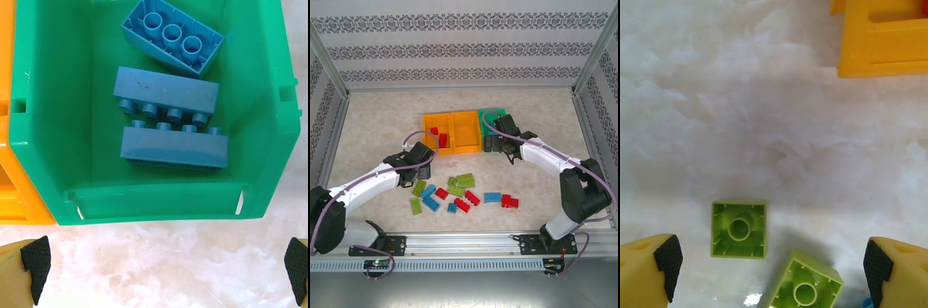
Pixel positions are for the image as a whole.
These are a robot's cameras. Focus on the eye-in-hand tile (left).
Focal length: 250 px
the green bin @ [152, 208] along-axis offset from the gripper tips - 4.6 centimeters
